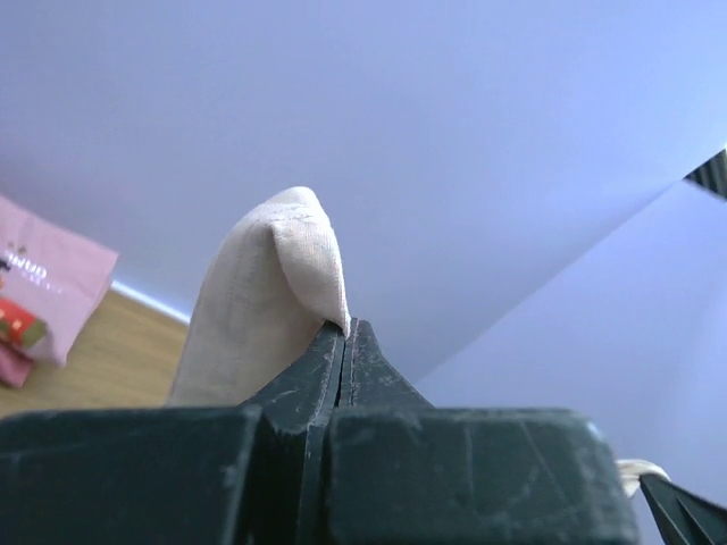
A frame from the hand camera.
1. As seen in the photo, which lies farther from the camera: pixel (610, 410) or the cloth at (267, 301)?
Pixel (610, 410)
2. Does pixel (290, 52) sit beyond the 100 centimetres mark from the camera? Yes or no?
No
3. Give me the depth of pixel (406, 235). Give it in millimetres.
887 millimetres
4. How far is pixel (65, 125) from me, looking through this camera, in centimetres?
62.2 centimetres
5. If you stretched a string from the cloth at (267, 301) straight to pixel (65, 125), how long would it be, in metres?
0.656 metres
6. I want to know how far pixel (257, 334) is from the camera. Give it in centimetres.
14.9 centimetres
